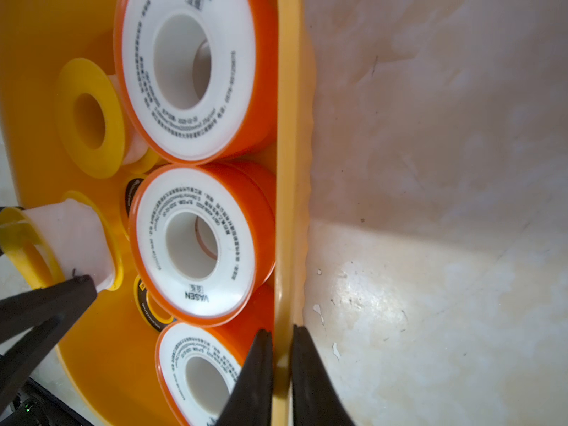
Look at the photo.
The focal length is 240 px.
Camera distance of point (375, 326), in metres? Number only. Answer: 0.140
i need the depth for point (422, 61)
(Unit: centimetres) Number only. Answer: 10.4
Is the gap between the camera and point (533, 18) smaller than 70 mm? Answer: no
